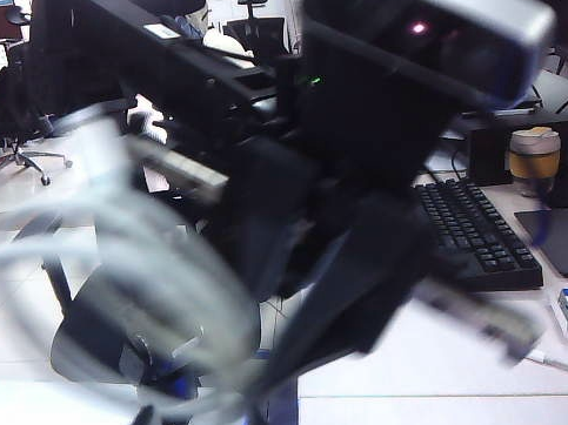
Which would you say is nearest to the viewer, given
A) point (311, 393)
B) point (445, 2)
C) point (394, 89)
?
point (445, 2)

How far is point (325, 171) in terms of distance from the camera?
19.1 cm

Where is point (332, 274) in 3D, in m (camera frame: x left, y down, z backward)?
(-0.014, 0.019, -0.162)

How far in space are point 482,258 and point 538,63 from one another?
0.69m

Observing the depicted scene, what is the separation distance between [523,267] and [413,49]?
68.0cm

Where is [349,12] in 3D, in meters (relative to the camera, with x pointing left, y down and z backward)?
(-0.020, -0.060, -0.162)

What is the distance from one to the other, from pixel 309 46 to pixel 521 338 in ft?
0.40

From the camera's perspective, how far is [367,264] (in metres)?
0.17

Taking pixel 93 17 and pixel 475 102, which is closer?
pixel 475 102

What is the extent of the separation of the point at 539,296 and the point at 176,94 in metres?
0.60

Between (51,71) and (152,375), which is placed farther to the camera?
(152,375)

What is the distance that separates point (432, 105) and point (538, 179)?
3.249ft

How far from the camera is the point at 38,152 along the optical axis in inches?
156.48

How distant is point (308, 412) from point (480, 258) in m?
0.37

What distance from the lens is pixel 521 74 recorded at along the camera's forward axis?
6.15 inches

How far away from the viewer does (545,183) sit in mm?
1071

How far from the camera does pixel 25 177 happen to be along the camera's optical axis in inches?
148.96

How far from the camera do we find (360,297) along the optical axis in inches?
6.58

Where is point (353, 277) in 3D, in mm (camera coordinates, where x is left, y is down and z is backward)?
(-21, 20, -164)

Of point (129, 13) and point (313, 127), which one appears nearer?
point (313, 127)

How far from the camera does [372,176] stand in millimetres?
194

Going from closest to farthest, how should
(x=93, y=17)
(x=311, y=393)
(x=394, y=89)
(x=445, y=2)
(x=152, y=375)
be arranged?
(x=445, y=2) → (x=394, y=89) → (x=93, y=17) → (x=152, y=375) → (x=311, y=393)

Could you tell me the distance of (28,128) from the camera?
369.1cm
